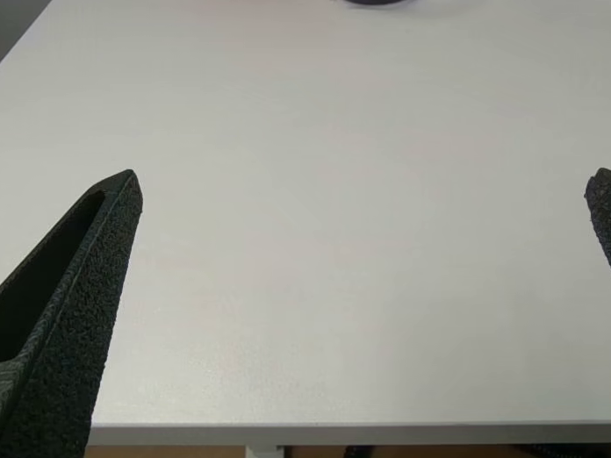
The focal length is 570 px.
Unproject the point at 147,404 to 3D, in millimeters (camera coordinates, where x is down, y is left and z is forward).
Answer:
(71, 64, 237)

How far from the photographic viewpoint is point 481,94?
358 mm

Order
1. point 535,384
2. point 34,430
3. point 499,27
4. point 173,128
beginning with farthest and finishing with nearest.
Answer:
point 499,27
point 173,128
point 535,384
point 34,430

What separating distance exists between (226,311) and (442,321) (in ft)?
0.321

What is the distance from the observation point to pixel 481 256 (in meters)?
0.272

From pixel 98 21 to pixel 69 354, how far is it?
445 millimetres

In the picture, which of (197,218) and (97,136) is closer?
(197,218)

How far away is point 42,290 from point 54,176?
274 millimetres

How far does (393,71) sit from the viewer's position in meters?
0.382

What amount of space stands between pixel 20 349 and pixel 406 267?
212 millimetres

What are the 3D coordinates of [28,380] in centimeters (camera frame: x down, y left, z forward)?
(1.9, 3.5, 7.3)

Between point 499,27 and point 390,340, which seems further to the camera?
point 499,27

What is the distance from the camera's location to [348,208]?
30.1 centimetres

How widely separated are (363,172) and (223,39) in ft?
0.608

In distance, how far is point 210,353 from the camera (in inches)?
9.86

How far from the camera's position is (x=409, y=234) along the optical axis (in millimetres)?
285

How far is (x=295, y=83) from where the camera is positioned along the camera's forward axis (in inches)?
15.04

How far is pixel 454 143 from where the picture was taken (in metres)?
0.328

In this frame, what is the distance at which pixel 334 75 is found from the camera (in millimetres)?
385

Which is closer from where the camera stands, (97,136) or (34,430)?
(34,430)

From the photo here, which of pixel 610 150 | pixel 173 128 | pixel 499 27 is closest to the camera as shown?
pixel 610 150

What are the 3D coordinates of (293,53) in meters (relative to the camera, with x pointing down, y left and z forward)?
(-0.128, 0.008, 0.408)

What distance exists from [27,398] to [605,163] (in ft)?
1.032
